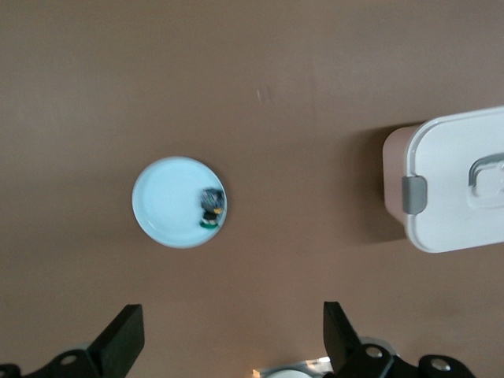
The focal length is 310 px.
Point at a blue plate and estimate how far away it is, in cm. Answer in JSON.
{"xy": [177, 201], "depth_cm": 62.6}
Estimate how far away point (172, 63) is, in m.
0.563
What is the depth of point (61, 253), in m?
0.636
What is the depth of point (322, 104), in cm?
60.4
